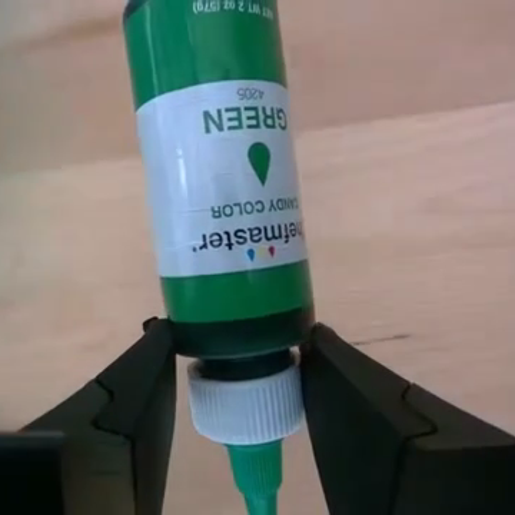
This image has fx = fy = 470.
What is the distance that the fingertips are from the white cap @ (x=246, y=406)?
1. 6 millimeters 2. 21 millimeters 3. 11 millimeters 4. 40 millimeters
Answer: 2. 21 millimeters
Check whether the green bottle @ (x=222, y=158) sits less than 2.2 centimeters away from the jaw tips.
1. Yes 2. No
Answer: 2. No
